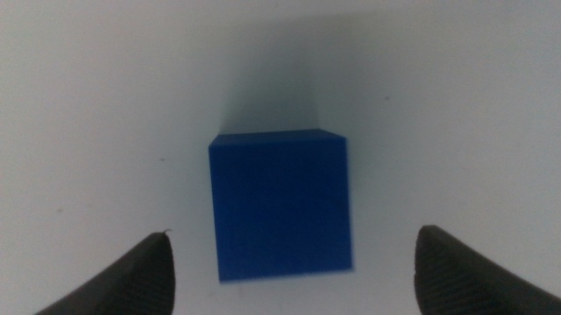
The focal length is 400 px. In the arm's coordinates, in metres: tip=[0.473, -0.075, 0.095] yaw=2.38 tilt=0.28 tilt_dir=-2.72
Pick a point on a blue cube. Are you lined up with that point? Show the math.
Blue cube: at (280, 206)
Where the gripper would land: (286, 228)
Offset right in the picture: about -0.001 m
Offset up in the picture: about 0.009 m
Picture right, in the arm's axes = (cos(yaw), sin(yaw)) = (cos(2.38), sin(2.38)) = (-0.724, 0.690)
Picture up, in the arm's axes = (-sin(yaw), cos(yaw)) = (-0.690, -0.724)
Move = offset right * picture right + offset up * picture up = -0.001 * (-0.724, 0.690) + 0.009 * (-0.690, -0.724) = (-0.005, -0.007) m
Goal = tip + move = (0.473, -0.075) + (-0.005, -0.007) = (0.468, -0.082) m
Length of the move = sqrt((-0.005)^2 + (-0.007)^2) = 0.009 m
Lined up (within 0.02 m)? 0.009 < 0.02, so yes
